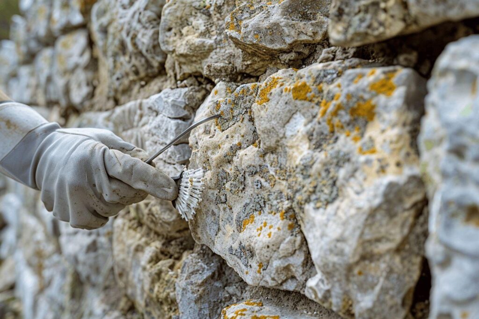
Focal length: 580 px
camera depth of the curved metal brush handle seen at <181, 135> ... 0.63 meters
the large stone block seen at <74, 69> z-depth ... 1.13 meters
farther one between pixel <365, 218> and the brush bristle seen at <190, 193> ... the brush bristle seen at <190, 193>
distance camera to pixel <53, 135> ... 0.66 meters
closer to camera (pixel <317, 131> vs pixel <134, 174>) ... pixel <317, 131>
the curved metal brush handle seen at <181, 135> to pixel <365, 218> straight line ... 0.26 meters
